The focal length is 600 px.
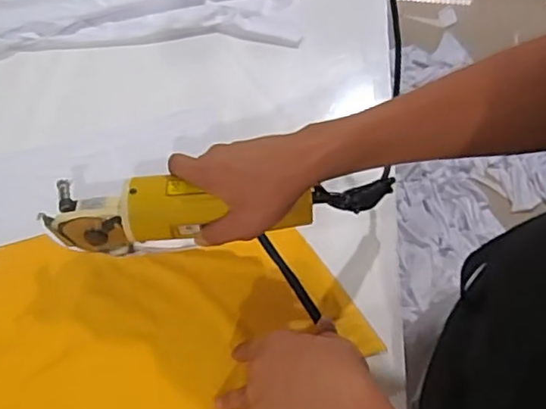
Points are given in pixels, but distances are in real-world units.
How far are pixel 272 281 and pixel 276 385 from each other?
19.1 cm

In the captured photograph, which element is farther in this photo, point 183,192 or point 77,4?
point 77,4

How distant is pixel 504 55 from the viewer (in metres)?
0.455

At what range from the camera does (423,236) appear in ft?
5.215

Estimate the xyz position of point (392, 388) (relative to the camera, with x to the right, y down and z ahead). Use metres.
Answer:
(0.097, 0.154, 0.538)

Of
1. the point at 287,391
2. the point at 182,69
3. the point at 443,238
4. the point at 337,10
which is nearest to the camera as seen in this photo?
the point at 287,391

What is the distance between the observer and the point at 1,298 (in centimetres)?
56.1

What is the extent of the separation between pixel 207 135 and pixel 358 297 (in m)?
0.248

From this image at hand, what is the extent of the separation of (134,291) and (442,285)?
3.500ft

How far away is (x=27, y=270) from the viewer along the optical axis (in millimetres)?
579

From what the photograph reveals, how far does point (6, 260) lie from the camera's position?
0.584 meters

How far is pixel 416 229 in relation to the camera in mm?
1593

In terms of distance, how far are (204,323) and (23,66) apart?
0.440 m

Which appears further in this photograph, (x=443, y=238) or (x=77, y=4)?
(x=443, y=238)

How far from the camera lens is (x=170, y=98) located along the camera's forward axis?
0.714 m

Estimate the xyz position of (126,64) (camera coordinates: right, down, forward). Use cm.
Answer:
(-19.2, -18.2, 75.0)

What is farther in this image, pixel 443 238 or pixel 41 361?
pixel 443 238

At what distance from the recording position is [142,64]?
0.750 meters

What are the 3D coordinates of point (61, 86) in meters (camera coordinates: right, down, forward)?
(-0.276, -0.153, 0.742)

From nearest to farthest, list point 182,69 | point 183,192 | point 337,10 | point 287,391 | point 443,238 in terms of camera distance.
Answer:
point 287,391 → point 183,192 → point 182,69 → point 337,10 → point 443,238

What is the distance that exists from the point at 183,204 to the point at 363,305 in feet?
0.645

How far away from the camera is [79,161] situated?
657mm

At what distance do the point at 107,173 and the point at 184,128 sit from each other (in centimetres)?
10.4
